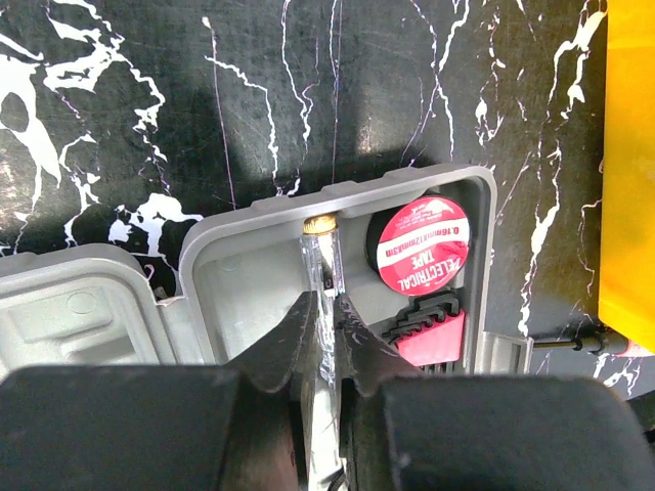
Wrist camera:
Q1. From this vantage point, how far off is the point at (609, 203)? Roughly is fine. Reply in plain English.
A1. Roughly 9 inches from the viewpoint.

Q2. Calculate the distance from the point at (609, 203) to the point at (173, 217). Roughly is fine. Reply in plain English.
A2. Roughly 9 inches in a straight line.

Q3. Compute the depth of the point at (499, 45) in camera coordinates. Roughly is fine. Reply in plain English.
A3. Roughly 6 inches.

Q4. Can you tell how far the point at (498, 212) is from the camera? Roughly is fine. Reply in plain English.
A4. It's roughly 8 inches from the lens.

